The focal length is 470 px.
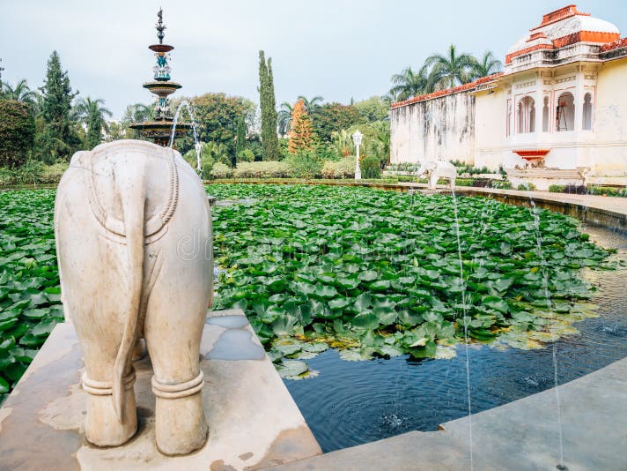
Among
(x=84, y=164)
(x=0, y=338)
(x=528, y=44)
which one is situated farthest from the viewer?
(x=528, y=44)

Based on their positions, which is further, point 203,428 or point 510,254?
point 510,254

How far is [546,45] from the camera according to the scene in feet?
41.3

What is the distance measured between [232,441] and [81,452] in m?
0.43

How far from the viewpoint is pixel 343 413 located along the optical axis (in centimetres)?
210

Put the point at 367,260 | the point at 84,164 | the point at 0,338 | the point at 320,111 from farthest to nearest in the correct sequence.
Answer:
1. the point at 320,111
2. the point at 367,260
3. the point at 0,338
4. the point at 84,164

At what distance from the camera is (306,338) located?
112 inches

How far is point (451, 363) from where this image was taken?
253 centimetres

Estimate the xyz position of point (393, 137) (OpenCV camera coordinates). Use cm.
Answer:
(373, -459, 2225)

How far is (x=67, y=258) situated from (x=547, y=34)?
50.0ft

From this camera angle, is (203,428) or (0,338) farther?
(0,338)

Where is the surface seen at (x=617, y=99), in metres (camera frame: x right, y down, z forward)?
(7.64, -3.42, 11.98)

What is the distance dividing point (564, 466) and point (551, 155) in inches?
542

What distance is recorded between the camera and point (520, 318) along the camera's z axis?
3041mm

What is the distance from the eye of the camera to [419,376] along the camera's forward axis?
2412 mm

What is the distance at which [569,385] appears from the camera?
1668 millimetres

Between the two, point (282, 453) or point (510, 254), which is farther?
point (510, 254)

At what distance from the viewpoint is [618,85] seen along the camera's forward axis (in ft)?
39.2

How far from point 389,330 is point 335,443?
1.17 meters

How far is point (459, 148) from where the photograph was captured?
58.3ft

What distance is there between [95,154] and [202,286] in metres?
0.46

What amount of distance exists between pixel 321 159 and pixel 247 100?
17.4m

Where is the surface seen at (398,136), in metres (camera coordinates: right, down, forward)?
(3.88, -4.53, 21.73)
